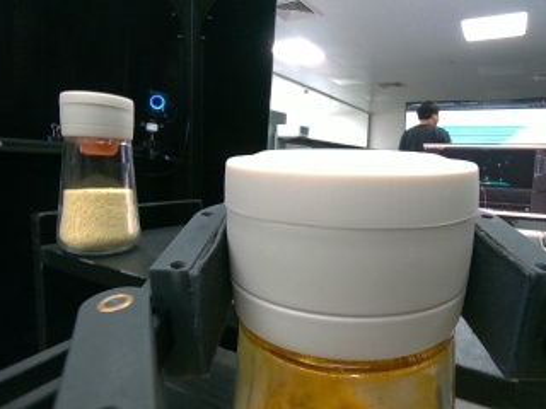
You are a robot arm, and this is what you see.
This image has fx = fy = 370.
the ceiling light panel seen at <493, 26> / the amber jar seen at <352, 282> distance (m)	4.24
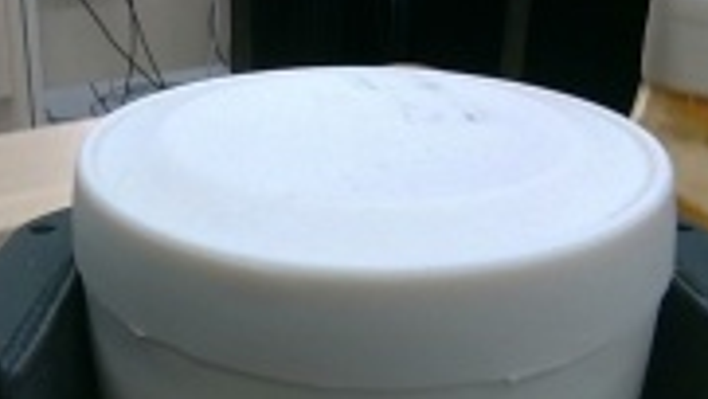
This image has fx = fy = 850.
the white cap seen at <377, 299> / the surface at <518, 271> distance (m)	0.01
